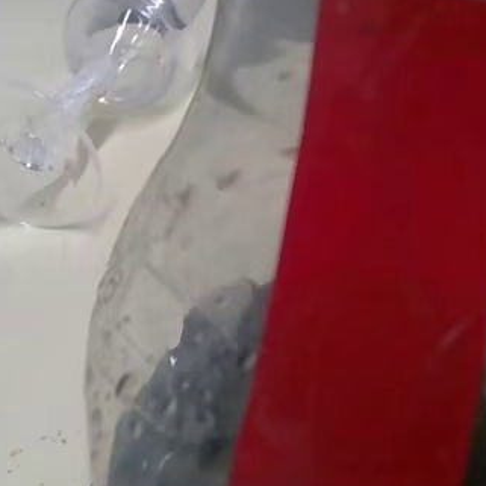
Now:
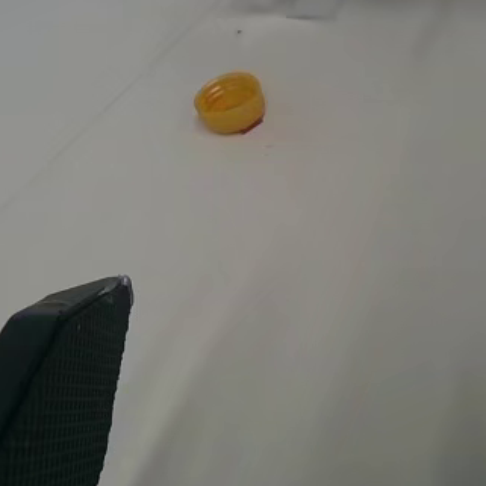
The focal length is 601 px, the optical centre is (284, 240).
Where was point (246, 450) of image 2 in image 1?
out of view
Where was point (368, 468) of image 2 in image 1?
out of view
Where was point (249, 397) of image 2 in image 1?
out of view
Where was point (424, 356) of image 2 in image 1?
out of view
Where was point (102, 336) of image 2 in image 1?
on the gripper
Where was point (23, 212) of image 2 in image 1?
out of view
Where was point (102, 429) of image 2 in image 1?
on the gripper
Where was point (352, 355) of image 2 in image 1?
out of view
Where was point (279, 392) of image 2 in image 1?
out of view
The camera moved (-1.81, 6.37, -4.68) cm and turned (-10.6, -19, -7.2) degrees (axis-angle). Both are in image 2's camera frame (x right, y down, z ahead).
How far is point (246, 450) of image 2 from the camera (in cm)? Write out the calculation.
Same point in image 1: out of view, so can't triangulate
Depth by eye ≈ 17.3 cm
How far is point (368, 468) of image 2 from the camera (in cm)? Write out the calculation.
Same point in image 1: out of view, so can't triangulate
Depth by eye ≈ 16.3 cm
